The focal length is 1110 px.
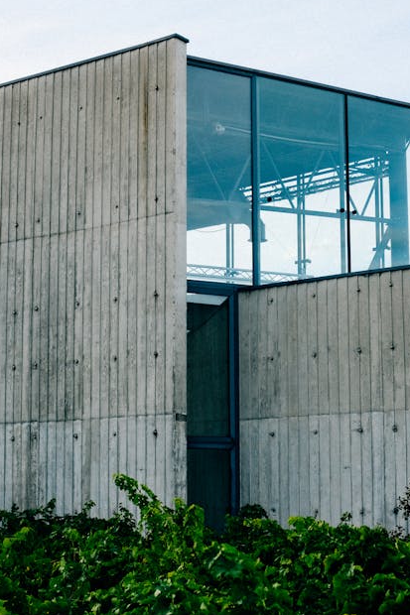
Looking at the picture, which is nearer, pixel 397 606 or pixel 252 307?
pixel 397 606

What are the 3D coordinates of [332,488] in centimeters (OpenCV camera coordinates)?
(156, 222, 1357)

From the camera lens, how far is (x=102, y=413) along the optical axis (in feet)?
46.8

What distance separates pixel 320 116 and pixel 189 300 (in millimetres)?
3849

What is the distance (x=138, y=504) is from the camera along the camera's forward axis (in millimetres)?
5293

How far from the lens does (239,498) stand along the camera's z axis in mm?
14472

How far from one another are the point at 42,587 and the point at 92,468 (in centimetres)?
964

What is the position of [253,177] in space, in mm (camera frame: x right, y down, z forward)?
(681, -1822, 15611)

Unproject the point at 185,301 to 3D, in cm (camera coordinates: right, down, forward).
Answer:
(-25, -8, 1386)

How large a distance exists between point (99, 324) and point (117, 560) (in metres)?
9.63

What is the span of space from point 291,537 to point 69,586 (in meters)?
1.28

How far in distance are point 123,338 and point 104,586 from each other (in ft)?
31.0

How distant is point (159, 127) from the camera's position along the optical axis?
14361 millimetres

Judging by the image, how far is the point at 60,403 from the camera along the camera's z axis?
1480 centimetres

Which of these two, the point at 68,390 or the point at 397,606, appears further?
the point at 68,390

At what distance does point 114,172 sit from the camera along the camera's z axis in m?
14.7

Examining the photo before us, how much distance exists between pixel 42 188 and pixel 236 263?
2.92 meters

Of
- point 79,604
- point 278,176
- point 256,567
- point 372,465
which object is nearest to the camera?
point 256,567

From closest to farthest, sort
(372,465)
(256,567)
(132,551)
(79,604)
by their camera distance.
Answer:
(256,567), (79,604), (132,551), (372,465)

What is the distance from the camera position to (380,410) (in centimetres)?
1330

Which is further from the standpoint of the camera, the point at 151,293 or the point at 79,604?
the point at 151,293

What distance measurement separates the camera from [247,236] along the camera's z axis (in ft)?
50.3

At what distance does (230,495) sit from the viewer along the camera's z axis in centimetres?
1449
